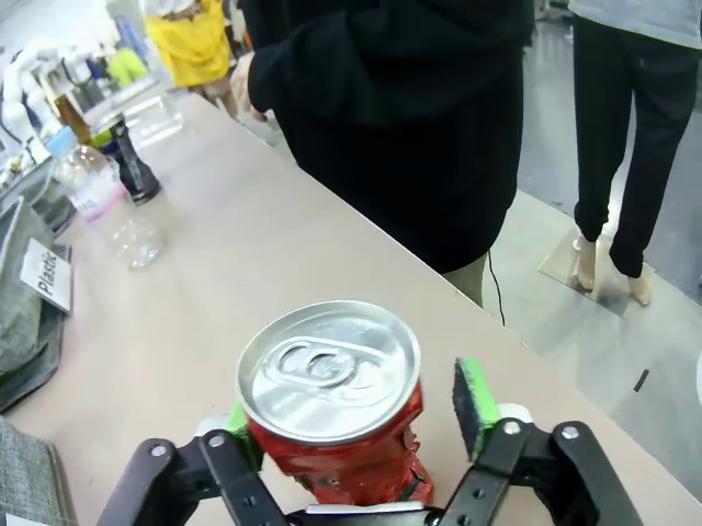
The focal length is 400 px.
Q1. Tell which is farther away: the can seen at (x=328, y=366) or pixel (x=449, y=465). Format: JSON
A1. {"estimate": "pixel (x=449, y=465)"}

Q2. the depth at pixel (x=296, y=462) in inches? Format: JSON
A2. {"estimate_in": 4.5}

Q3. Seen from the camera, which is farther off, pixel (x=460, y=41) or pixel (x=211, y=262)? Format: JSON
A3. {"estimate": "pixel (x=211, y=262)"}

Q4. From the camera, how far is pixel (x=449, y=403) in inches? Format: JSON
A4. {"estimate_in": 8.7}

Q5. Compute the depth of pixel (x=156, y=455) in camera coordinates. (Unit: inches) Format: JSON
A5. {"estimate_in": 3.7}

